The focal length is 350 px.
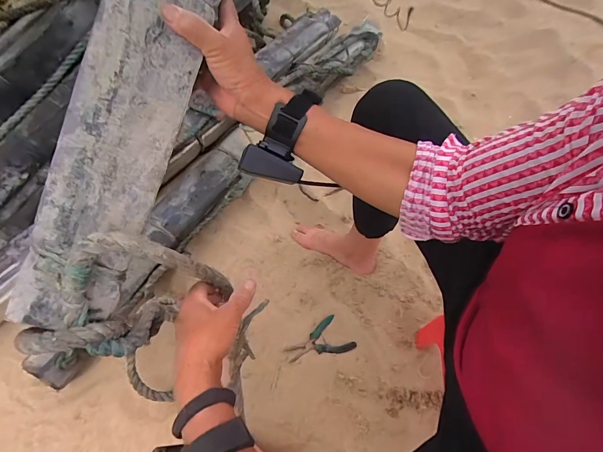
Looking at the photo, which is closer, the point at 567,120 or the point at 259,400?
the point at 567,120

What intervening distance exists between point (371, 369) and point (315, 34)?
1.008 meters

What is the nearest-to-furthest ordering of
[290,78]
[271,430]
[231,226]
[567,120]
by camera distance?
[567,120] < [271,430] < [231,226] < [290,78]

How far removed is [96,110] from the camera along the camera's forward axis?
33.3 centimetres

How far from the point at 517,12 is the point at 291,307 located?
1.234 m

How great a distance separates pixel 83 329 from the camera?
0.348m

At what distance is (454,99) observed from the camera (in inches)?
44.82

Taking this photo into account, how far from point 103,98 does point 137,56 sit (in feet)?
0.166

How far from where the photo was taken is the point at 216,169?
91.4cm

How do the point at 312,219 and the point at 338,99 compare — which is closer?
the point at 312,219

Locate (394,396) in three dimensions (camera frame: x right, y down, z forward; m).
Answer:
(0.195, 0.356, 0.736)

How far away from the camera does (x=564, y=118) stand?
0.255 metres

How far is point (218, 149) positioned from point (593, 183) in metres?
0.839

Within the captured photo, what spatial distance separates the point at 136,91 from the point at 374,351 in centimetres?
68.8

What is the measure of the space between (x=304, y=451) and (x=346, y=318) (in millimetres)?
282

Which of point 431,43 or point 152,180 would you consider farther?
point 431,43

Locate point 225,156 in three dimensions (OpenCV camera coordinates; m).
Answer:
(-0.202, -0.184, 0.933)

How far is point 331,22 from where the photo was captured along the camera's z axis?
3.950ft

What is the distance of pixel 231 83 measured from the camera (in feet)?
1.180

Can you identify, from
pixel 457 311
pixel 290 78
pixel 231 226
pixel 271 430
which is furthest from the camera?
pixel 290 78

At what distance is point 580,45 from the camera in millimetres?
1079

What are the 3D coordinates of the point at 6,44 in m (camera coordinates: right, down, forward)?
(-0.649, -0.400, 0.775)

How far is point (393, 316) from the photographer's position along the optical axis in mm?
816
